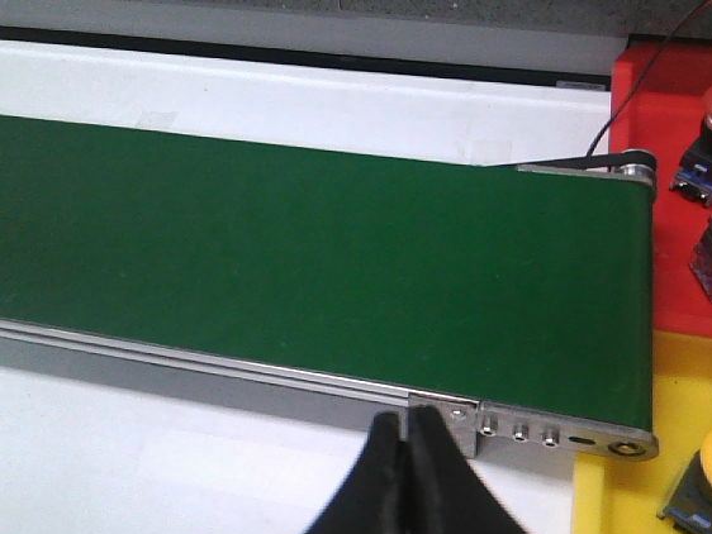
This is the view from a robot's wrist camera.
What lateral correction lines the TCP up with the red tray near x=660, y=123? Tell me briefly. Should be 191 millimeters to the right.
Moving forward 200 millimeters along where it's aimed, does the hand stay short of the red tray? yes
